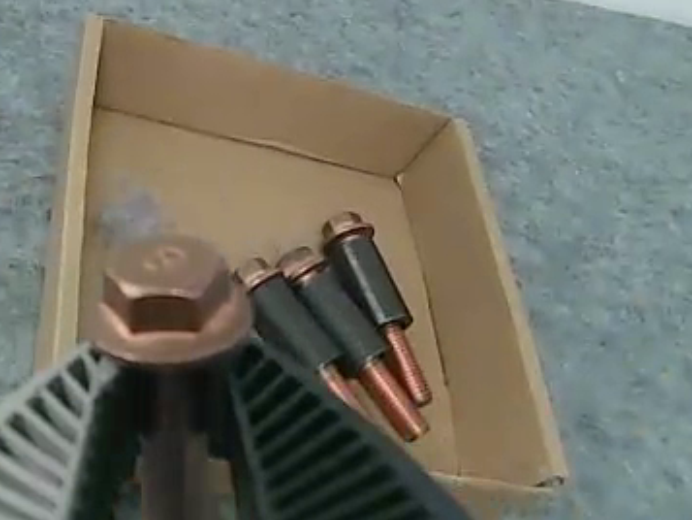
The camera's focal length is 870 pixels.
The distance from the camera to the bolt at pixel 163,301 is 11.1 cm.
Relative to the camera, the point at 400,185 sits at a depth of 41.7 cm.
Measured from the camera, the farther of the point at 187,198 and the point at 152,456 is the point at 187,198.
The point at 423,346 sits 35.8 cm from the camera.
